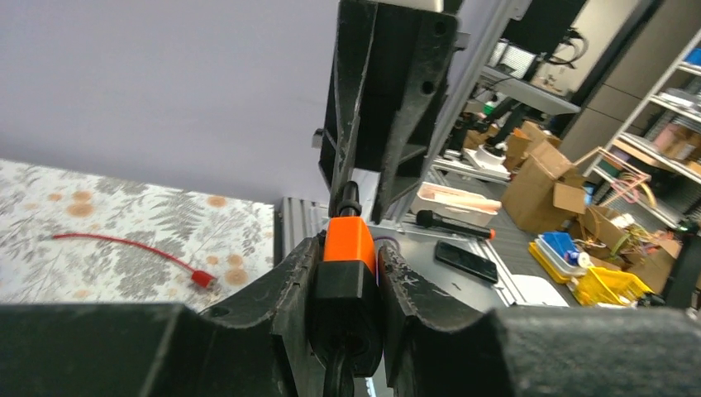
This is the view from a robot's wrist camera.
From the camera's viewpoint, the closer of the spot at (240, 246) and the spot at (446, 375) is the spot at (446, 375).
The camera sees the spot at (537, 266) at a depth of 2597 millimeters.
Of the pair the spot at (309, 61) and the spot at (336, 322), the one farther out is the spot at (309, 61).
